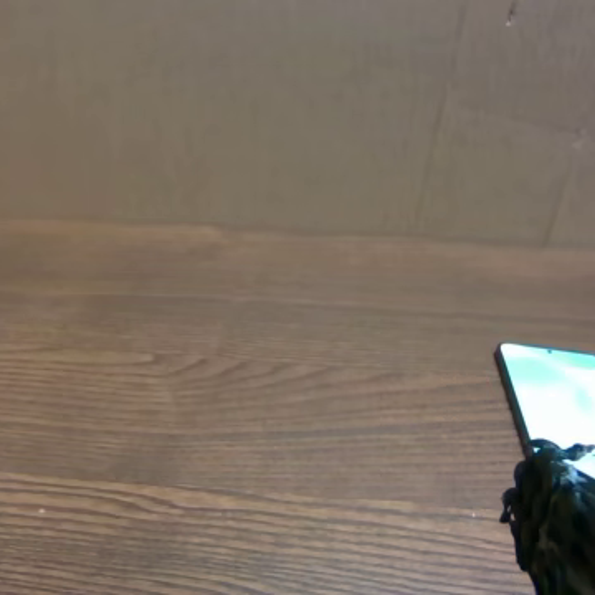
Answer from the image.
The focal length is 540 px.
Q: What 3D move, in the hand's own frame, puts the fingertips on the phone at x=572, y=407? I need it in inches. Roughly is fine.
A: right by 9, down by 6, forward by 8
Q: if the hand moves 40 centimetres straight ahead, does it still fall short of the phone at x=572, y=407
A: No.
